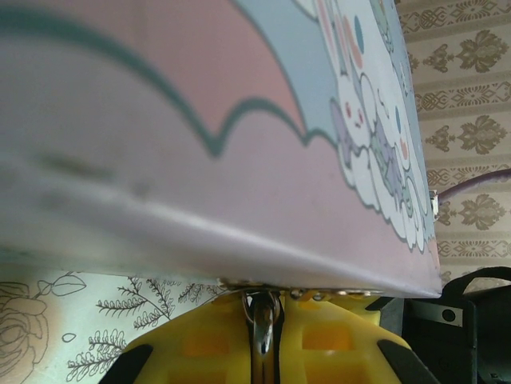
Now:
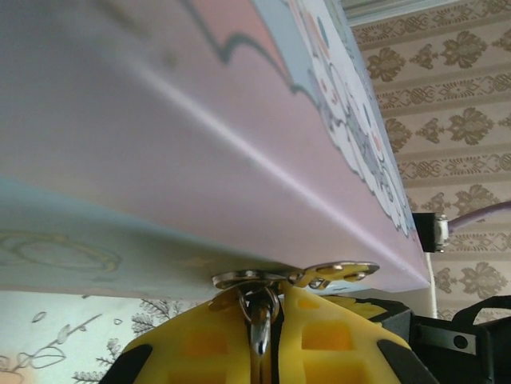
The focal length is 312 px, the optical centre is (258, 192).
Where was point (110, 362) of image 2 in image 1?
[131, 292]
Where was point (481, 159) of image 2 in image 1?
[491, 88]
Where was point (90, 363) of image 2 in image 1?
[111, 292]
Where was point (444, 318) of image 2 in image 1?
[441, 248]
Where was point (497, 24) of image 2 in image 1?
out of view
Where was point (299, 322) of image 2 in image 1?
on the gripper
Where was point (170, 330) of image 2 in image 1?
on the gripper
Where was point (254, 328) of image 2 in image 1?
on the gripper
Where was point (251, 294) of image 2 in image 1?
on the gripper
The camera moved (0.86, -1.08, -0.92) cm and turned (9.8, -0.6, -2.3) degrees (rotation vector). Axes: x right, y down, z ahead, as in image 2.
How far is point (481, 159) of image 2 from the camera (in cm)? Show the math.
Match in image 1: (491, 88)
Lens distortion: small
Without the rotation = (491, 88) rotated by (-9.8, 0.6, 2.3) degrees = (490, 153)
Parallax in x = 490 − 481 = 9 px, too small to triangulate
Estimated depth ≈ 55.5 cm
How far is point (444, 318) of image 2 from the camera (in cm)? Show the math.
Match in image 1: (441, 248)
Lens distortion: small
Without the rotation = (441, 248) rotated by (-9.8, 0.6, 2.3) degrees = (451, 314)
Parallax in x = 451 − 444 = 7 px, too small to triangulate
Estimated depth ≈ 57.5 cm
